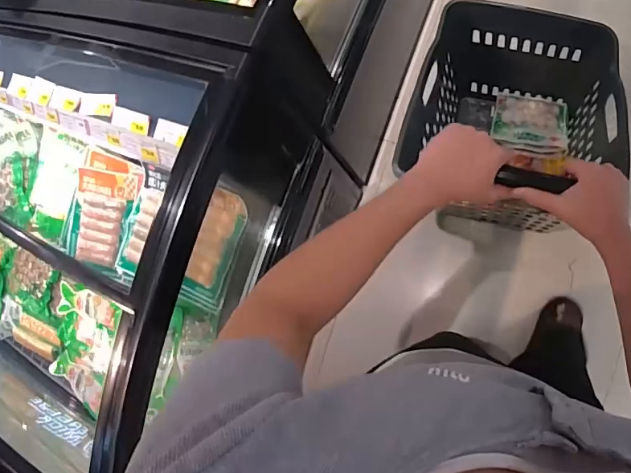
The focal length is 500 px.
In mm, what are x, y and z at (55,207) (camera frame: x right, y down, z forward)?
(-610, -53, 1032)

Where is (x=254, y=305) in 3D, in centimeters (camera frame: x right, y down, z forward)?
(-5.1, 5.6, 40.1)

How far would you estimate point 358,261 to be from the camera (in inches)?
17.61

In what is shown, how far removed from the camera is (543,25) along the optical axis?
89.2cm

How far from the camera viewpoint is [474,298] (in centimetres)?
132.8

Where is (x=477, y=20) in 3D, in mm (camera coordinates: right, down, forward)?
(340, -472, 956)

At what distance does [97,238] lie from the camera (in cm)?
97.5

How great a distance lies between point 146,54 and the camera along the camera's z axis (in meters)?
0.728

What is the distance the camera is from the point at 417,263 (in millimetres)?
1324

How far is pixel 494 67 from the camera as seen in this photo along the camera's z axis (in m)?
1.099

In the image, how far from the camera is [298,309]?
39.4 cm

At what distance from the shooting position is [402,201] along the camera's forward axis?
1.582ft
